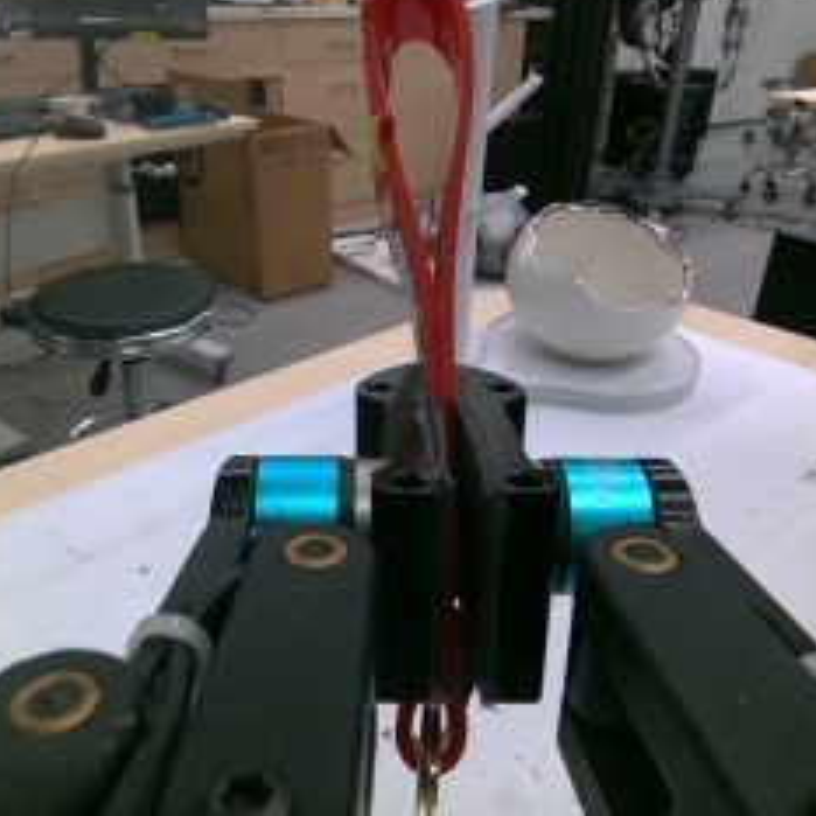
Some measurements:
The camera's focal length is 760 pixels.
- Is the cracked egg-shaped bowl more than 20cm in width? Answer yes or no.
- No
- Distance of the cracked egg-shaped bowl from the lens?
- About 53.3cm.
